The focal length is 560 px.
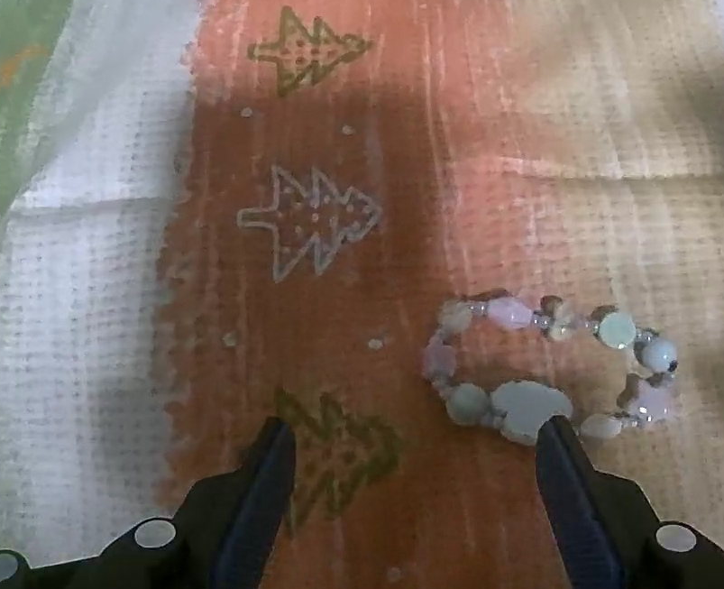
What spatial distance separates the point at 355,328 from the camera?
149mm

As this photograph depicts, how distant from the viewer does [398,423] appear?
14.0 centimetres

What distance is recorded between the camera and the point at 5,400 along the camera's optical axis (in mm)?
147

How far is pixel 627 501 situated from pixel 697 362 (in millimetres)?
81

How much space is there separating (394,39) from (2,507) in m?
0.203

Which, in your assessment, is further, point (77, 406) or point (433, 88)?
point (433, 88)

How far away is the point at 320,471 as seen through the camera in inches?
5.34

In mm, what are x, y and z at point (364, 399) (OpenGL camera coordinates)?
(1, -27, -142)

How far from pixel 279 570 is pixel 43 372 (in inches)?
3.58

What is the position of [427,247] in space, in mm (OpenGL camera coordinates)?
(19, 13, -156)

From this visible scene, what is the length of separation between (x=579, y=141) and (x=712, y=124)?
5.6cm

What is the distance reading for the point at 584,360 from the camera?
0.143 meters

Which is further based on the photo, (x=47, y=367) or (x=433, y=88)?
(x=433, y=88)

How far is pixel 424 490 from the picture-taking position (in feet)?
0.437

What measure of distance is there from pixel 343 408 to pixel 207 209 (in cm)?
7.2

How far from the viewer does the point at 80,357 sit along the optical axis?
149 mm

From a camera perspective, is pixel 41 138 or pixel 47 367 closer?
pixel 47 367

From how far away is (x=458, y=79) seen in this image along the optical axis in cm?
17.5

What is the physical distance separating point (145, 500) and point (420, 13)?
184mm

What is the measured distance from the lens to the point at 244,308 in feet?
0.495

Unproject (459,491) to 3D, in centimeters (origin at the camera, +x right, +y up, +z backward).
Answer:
(2.4, -5.0, -13.3)
